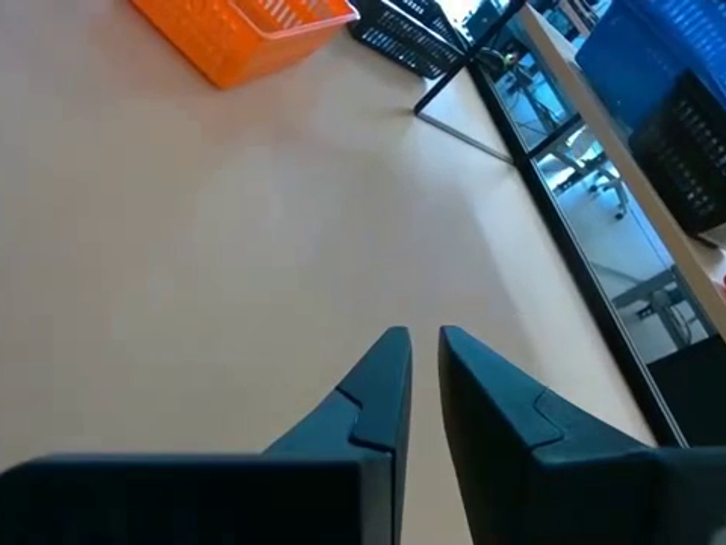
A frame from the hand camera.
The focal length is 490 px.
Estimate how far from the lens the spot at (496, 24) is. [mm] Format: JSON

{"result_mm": 450}

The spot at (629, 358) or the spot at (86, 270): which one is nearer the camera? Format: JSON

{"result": "spot at (86, 270)"}

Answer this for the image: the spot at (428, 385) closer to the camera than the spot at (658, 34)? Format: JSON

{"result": true}

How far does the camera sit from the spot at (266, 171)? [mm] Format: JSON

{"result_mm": 316}

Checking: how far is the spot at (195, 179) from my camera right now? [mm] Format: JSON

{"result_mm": 275}

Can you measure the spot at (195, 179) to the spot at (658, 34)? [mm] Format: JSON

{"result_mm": 352}

